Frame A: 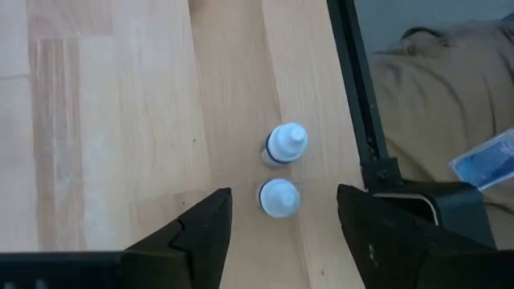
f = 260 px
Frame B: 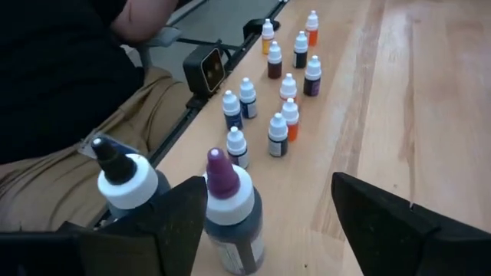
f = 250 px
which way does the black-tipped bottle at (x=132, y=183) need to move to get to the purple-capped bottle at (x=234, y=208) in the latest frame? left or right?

right

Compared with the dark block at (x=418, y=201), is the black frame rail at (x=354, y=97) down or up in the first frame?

up

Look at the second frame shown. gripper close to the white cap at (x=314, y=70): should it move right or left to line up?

right

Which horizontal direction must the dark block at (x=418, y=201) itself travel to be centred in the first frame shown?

left

